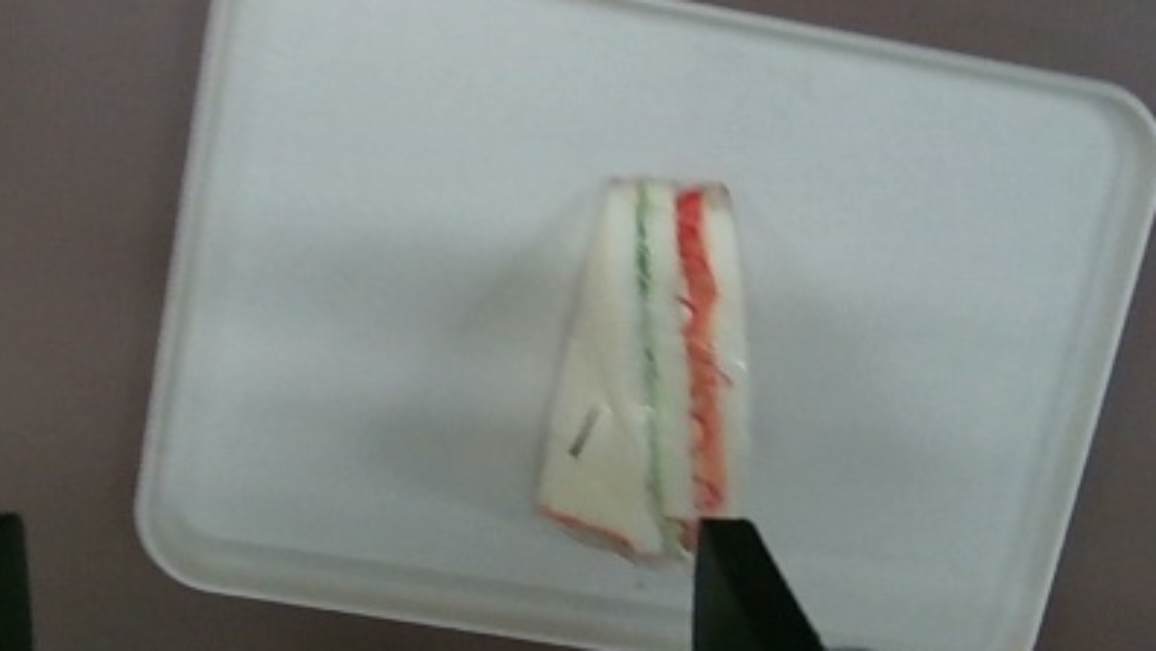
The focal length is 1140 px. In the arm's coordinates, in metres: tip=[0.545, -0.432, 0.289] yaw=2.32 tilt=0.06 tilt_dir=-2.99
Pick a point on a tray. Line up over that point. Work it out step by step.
Tray: at (418, 118)
Spot straight below the gripper: (394, 221)
Gap right in the image ≈ 0.010 m
Gap up in the image ≈ 0.040 m
Image right, in the arm's axes = (cos(yaw), sin(yaw)) = (cos(2.32), sin(2.32)) = (-0.681, 0.732)
Image up, in the arm's axes = (-sin(yaw), cos(yaw)) = (-0.732, -0.681)
Move = gap right × image right + gap up × image up = 0.010 × (-0.681, 0.732) + 0.040 × (-0.732, -0.681) = (-0.036, -0.020) m
Goal = tip + move = (0.545, -0.432) + (-0.036, -0.020) = (0.509, -0.452) m
Length of the move = √((-0.036)² + (-0.020)²) = 0.041 m
Lined up already (within 0.02 m)? 0.041 ≥ 0.02, so no
